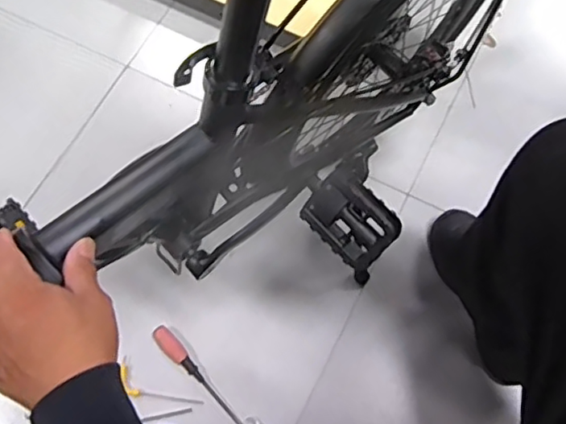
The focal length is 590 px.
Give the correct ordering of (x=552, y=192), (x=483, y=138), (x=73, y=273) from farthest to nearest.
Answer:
(x=483, y=138), (x=552, y=192), (x=73, y=273)

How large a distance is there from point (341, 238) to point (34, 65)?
801 millimetres

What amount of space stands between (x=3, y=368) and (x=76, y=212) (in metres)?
0.148

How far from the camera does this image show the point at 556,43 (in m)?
1.117

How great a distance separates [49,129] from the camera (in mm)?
1123

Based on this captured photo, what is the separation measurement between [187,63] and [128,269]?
20.60 inches

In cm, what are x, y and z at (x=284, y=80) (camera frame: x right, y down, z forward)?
(0.2, -14.0, 61.9)

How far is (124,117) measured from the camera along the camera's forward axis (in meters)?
1.052

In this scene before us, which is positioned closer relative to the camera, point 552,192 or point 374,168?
point 552,192

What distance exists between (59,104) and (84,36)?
0.144m

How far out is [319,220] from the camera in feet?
2.127

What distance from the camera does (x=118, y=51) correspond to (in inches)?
45.43

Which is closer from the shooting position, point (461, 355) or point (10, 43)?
point (461, 355)

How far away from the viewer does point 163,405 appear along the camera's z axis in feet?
3.006

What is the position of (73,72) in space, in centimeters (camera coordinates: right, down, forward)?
(-40.8, -27.5, 114.9)

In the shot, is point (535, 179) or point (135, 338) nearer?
point (535, 179)

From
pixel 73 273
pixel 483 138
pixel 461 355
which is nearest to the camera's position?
pixel 73 273

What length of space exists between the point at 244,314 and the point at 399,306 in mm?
252

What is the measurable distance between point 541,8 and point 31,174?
1004 mm

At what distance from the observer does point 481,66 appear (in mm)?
1136

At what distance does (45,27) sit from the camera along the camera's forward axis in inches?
45.46

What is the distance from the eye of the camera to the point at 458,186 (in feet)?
3.531

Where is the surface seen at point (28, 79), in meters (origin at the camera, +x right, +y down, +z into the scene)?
(-0.490, -0.258, 1.138)
